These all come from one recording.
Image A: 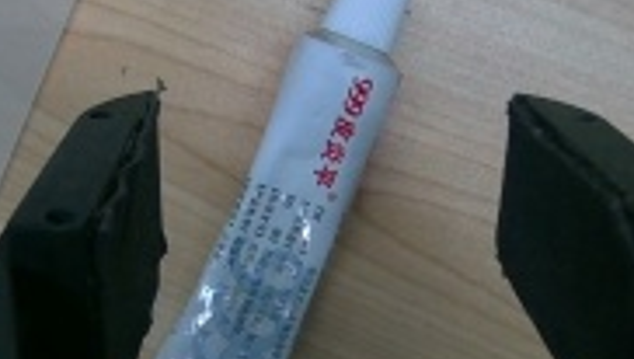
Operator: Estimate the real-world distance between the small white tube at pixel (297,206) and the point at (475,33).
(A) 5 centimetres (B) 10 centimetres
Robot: A
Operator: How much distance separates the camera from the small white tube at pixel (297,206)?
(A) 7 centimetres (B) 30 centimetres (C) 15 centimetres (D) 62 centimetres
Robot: C
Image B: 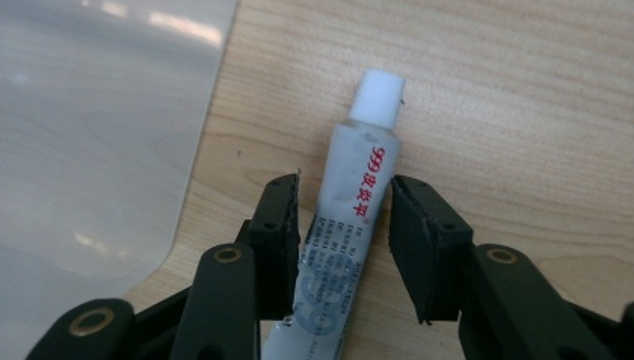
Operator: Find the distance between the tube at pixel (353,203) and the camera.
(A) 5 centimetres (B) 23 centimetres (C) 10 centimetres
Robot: C
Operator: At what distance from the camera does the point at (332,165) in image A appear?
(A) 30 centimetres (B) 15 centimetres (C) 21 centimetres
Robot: B
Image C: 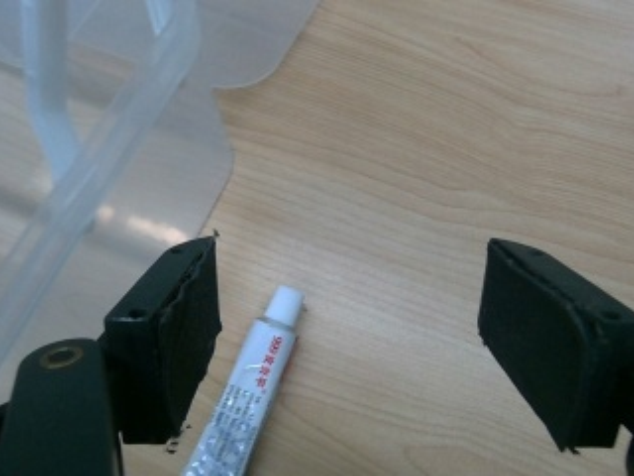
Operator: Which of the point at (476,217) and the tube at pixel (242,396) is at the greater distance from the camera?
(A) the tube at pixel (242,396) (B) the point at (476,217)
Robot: B
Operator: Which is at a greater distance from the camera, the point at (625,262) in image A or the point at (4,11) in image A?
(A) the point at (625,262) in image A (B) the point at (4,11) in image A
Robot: B
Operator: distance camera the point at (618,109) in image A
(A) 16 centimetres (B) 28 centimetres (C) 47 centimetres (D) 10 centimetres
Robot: A
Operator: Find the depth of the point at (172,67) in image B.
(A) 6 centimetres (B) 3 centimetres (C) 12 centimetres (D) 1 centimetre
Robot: C
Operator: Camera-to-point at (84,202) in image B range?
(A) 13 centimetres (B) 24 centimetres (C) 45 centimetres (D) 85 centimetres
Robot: A
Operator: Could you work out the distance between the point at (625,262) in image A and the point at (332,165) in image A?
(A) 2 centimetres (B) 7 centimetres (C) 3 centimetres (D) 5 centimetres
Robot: B
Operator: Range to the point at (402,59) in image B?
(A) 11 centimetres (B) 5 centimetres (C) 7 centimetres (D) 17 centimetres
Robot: A
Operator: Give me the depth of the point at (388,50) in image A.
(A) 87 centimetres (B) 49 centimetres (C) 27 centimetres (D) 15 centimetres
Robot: D
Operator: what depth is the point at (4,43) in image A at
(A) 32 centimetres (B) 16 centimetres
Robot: B
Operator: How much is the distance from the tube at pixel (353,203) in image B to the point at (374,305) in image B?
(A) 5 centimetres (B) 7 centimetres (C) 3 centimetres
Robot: A
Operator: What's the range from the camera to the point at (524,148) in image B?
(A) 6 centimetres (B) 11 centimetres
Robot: B
